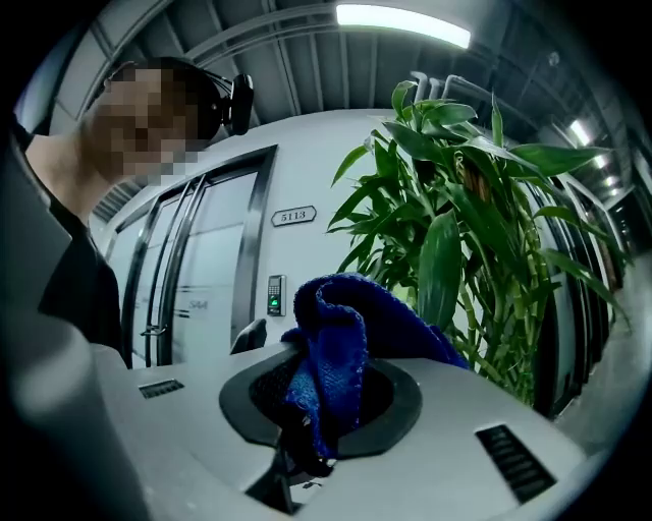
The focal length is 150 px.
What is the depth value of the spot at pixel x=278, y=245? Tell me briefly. The spot at pixel x=278, y=245 lies at roughly 31.4 inches from the camera.
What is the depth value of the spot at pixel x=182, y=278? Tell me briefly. The spot at pixel x=182, y=278 lies at roughly 35.7 inches from the camera.
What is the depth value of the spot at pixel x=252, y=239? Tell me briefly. The spot at pixel x=252, y=239 lies at roughly 32.7 inches from the camera.
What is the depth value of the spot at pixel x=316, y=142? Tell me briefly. The spot at pixel x=316, y=142 lies at roughly 43.6 inches from the camera.
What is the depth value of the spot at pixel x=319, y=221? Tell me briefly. The spot at pixel x=319, y=221 lies at roughly 31.9 inches from the camera.
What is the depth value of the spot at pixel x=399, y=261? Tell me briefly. The spot at pixel x=399, y=261 lies at roughly 13.4 inches from the camera.
